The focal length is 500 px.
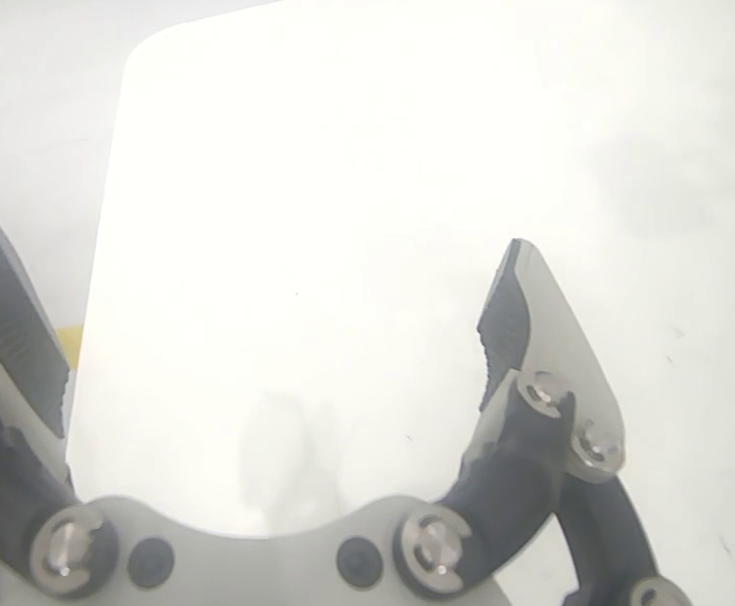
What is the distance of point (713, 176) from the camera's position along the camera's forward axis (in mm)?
303

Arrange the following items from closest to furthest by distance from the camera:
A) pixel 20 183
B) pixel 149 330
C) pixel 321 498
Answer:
pixel 321 498
pixel 149 330
pixel 20 183

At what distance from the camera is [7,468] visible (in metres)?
0.068

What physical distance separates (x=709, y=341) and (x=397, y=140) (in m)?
0.197

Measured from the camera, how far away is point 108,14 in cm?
167.3

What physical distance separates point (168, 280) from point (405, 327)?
14.3 cm

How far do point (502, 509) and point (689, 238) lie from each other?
0.263 m

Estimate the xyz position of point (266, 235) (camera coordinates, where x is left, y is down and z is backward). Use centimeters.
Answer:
(6.2, -4.1, -30.1)

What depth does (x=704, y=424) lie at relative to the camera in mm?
245

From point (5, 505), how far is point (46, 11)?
246.5cm

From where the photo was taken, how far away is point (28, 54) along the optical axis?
159.8 cm

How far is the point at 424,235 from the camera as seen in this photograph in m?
0.295

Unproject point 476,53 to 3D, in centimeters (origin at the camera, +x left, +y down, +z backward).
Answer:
(-8.3, -18.4, -36.2)

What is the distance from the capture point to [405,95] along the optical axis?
34.8cm

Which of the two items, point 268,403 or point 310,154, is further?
point 310,154

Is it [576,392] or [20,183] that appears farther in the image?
[20,183]

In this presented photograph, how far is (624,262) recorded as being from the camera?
28.2cm

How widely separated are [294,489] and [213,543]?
0.183 metres

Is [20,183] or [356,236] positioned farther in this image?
[20,183]

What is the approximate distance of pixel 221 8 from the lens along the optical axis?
1619 millimetres

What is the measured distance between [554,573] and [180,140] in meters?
0.329

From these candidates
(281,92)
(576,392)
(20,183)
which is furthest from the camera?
(20,183)

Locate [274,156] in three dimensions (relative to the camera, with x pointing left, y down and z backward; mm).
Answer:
(63, -101, -330)
